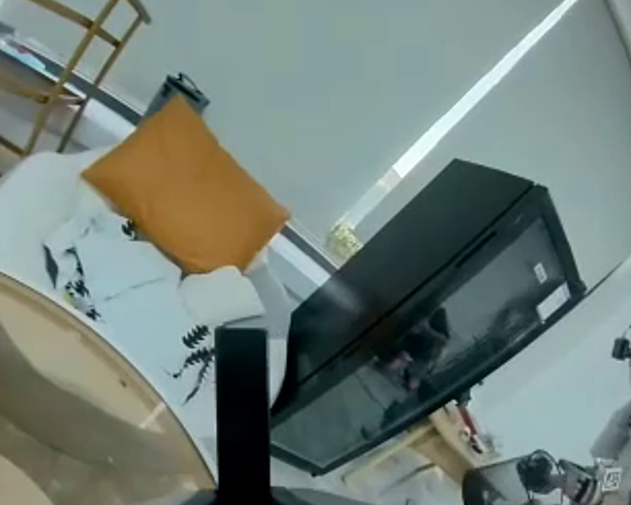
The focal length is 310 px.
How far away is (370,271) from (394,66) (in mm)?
865

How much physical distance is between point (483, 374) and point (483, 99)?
3.806 feet

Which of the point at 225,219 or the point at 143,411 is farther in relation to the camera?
the point at 225,219

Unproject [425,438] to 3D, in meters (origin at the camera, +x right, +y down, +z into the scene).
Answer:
(0.440, 0.650, 1.024)

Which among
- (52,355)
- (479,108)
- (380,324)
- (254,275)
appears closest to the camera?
(52,355)

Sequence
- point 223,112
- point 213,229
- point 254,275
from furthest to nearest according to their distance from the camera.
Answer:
1. point 223,112
2. point 254,275
3. point 213,229

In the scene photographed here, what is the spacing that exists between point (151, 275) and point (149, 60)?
86.6cm

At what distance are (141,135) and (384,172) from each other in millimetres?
982

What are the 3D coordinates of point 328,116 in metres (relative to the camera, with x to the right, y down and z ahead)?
(0.065, -0.542, 1.277)

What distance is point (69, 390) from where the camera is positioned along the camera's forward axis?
23.2 cm

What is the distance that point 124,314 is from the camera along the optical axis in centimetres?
63.6

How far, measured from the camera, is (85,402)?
0.776 ft

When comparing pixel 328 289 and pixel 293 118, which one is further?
pixel 293 118

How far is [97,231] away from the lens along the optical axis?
67.8 centimetres

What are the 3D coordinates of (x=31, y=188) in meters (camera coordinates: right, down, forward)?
(-0.621, -0.190, 0.543)

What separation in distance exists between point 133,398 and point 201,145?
32.02 inches

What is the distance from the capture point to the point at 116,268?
67.4 cm

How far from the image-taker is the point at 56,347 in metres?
0.230

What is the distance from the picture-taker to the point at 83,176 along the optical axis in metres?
0.701

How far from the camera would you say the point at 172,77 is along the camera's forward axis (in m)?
0.955

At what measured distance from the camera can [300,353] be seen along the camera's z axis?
0.903 meters

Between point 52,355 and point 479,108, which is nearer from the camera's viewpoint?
point 52,355

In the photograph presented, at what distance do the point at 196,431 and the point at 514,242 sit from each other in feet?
2.644
